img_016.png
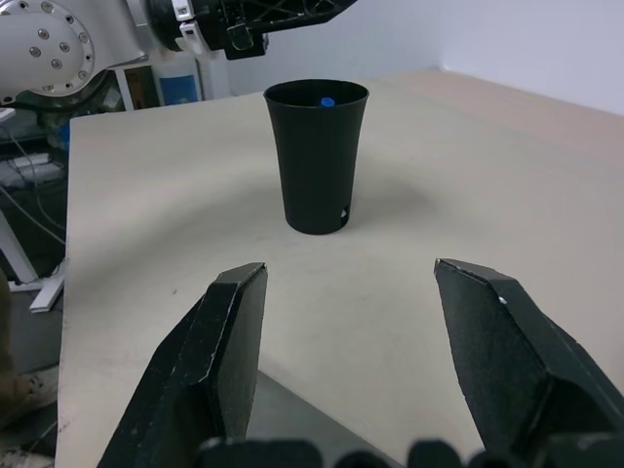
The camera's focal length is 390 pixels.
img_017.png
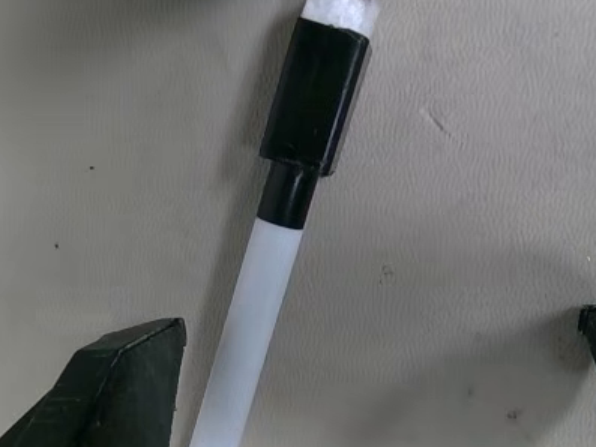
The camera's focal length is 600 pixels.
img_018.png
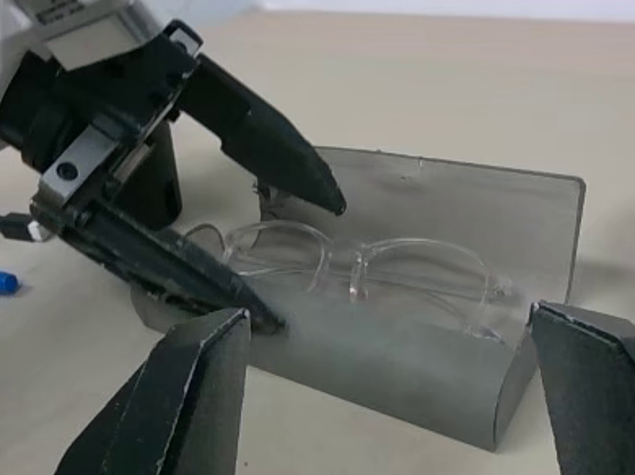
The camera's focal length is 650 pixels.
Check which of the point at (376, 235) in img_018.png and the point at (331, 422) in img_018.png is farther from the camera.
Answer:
point at (376, 235) in img_018.png
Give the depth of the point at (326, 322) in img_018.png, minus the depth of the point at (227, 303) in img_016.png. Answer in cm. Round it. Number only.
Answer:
15
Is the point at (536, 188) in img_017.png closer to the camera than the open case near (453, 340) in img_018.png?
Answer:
yes
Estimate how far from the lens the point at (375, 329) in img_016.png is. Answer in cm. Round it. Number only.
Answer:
24
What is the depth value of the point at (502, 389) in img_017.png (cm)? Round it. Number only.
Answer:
11
